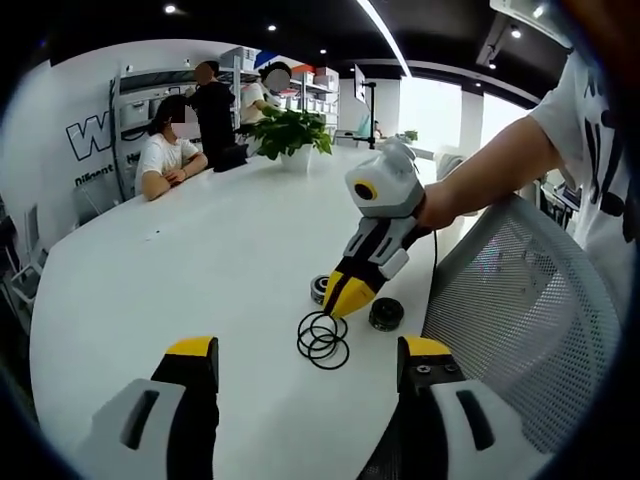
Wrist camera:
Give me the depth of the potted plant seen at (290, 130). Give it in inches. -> 30.2 in
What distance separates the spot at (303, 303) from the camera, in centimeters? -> 27.4 cm
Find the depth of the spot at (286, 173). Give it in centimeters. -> 89.4 cm
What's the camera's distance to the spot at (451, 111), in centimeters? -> 336.1 cm
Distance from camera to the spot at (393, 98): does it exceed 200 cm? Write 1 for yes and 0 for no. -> 1
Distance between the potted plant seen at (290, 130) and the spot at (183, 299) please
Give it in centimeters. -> 74.6 cm
